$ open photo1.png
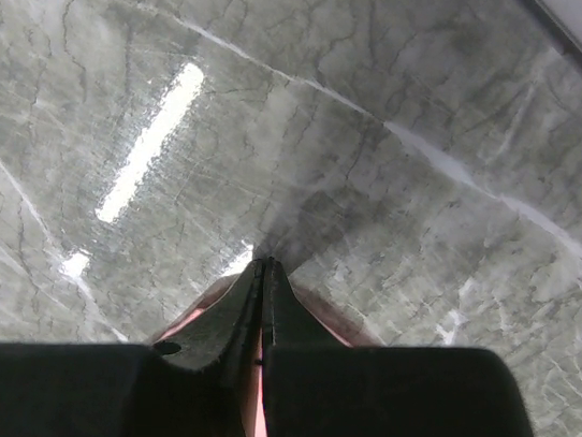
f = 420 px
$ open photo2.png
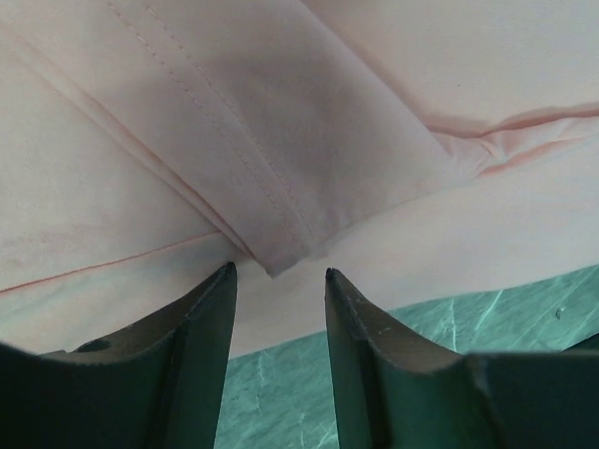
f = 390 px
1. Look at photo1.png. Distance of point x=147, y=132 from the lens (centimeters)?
approx. 12.4 cm
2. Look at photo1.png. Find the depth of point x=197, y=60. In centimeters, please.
approx. 11.2 cm
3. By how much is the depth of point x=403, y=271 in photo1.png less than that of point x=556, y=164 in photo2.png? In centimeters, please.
4.6 cm
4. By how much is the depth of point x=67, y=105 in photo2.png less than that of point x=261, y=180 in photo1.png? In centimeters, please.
2.5 cm
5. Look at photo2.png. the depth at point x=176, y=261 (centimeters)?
approx. 14.6 cm
